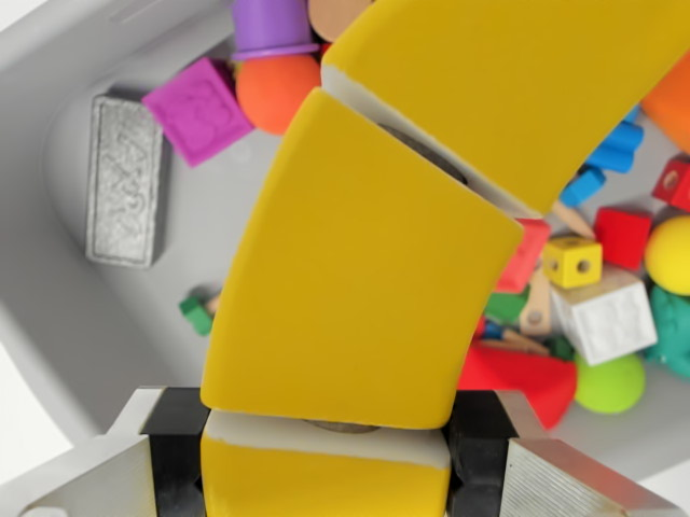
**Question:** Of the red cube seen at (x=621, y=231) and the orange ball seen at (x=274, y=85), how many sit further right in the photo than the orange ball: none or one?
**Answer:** one

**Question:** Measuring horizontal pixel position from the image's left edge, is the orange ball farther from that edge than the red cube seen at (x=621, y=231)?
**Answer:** no

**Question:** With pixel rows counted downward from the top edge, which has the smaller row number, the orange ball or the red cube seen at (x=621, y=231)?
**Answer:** the orange ball

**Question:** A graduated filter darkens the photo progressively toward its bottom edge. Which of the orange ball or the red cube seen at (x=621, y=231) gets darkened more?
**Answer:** the red cube

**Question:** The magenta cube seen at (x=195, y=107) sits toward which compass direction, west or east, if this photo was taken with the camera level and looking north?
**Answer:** west

